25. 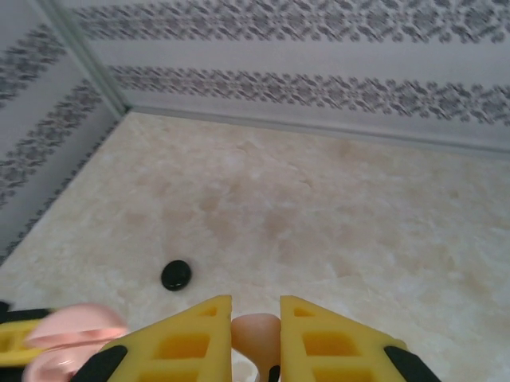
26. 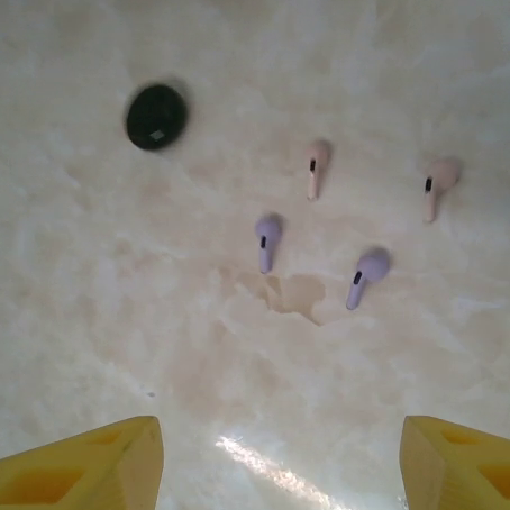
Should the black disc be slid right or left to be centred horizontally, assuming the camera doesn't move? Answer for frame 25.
right
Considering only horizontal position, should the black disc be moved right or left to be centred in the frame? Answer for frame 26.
right
